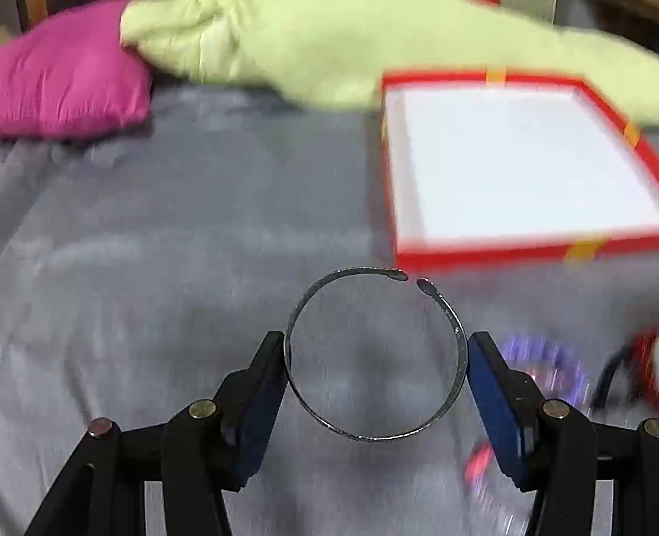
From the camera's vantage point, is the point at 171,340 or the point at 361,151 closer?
the point at 171,340

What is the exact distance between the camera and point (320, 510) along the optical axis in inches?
5.71

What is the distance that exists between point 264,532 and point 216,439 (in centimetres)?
10.9

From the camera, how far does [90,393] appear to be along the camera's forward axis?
19.2 centimetres

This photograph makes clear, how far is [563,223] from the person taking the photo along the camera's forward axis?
23.8cm

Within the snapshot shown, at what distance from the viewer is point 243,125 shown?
417 millimetres

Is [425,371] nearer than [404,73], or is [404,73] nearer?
[425,371]

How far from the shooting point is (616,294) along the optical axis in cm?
19.3

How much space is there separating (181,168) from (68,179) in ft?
0.68

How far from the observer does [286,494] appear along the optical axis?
151mm

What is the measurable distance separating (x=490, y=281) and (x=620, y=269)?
11.0 cm

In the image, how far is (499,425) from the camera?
0.251 feet

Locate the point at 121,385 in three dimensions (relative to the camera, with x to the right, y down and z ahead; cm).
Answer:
(-13.4, 7.5, 19.5)

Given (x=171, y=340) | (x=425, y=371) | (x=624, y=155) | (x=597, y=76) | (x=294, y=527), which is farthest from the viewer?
(x=597, y=76)

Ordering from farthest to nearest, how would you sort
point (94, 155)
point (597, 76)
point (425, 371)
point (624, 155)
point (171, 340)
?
point (94, 155), point (597, 76), point (624, 155), point (171, 340), point (425, 371)

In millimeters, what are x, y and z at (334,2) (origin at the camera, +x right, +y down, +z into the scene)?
(-4, -300, 335)

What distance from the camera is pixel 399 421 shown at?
17.0cm

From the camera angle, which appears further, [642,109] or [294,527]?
[642,109]

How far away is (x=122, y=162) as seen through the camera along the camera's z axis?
0.41 m

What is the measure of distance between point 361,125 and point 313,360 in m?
0.28

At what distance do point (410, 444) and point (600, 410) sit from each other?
10.9cm

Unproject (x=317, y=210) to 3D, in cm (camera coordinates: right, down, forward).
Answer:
(-1.0, -4.5, 28.7)

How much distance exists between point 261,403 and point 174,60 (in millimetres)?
466
